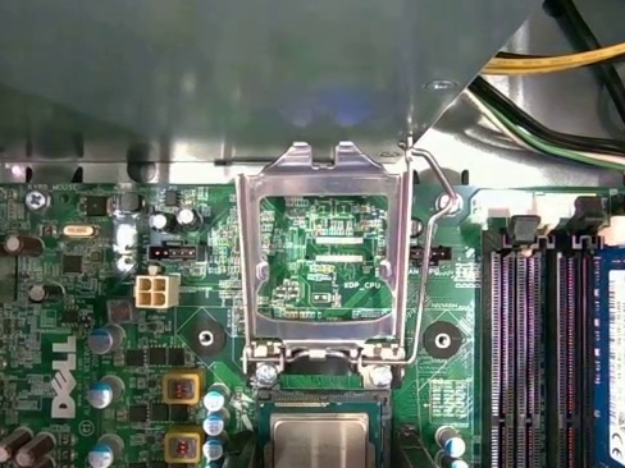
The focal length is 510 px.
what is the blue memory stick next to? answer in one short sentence it's next to the row of dark memory slots on the right.
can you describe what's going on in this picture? it's a close look inside an open computer, with a circuit board full of small electronic parts. a silvery metal frame with a bent wire lever is flipped open near the middle. a big grey metal panel covers the top, and some cables run along the upper right.
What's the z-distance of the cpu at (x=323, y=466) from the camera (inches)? 5.9 in
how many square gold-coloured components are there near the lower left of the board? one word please two
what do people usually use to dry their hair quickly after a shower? a hair dryer
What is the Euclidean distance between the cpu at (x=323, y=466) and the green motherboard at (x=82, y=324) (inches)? 3.5 in
